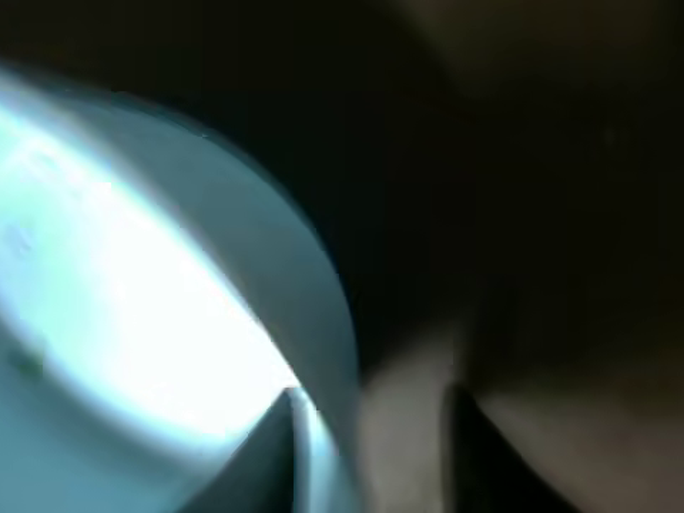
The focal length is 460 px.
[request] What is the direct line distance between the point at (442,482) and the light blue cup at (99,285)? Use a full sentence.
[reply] The actual distance between the point at (442,482) and the light blue cup at (99,285) is close to 10.1 centimeters.
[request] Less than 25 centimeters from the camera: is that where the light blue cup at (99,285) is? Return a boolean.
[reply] True
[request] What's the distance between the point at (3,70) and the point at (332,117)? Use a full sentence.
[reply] The segment joining the point at (3,70) and the point at (332,117) has a length of 7.7 centimeters.
